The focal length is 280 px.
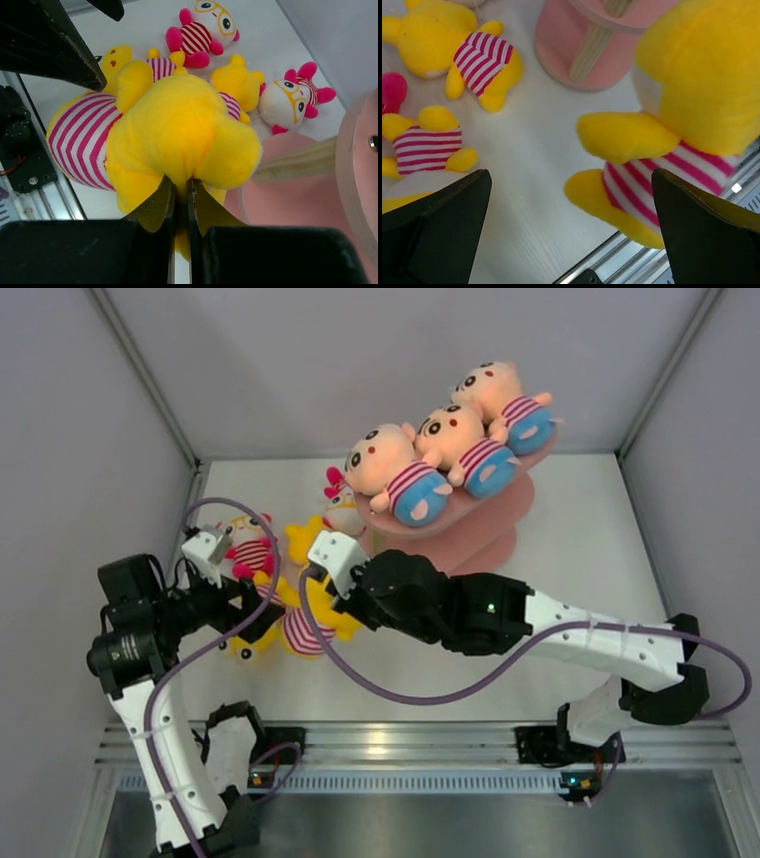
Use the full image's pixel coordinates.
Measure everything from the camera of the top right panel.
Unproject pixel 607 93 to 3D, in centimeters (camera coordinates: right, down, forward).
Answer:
(6.4, -8.4, 49.6)

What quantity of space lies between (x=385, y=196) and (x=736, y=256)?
1.229ft

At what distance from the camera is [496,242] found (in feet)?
1.33

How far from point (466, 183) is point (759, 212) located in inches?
21.95

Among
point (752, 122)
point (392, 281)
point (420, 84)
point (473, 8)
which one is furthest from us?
point (473, 8)

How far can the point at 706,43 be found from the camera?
12.4 cm

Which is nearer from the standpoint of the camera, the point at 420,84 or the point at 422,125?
the point at 422,125

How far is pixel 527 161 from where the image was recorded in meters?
0.44

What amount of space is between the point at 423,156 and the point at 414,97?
124 millimetres

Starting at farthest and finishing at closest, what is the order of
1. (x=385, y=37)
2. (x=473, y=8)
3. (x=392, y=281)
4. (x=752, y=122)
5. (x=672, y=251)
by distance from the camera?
(x=473, y=8), (x=385, y=37), (x=752, y=122), (x=672, y=251), (x=392, y=281)

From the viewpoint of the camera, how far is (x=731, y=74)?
124 mm

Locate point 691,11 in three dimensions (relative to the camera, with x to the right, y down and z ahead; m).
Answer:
(0.055, -0.059, 0.127)

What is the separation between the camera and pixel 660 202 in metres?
0.14

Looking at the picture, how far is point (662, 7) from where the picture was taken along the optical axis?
0.32m

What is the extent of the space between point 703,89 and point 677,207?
57 mm

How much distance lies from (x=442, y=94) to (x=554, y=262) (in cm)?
30.5

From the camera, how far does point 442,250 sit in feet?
0.31

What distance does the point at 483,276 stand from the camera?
0.39 meters

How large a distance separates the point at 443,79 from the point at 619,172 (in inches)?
14.40

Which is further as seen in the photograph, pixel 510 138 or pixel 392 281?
pixel 510 138

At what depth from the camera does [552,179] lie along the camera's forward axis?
1.449ft

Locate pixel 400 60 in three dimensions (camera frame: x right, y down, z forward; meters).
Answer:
(-0.264, -0.126, 0.429)

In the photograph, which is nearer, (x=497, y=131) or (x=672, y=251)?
(x=672, y=251)
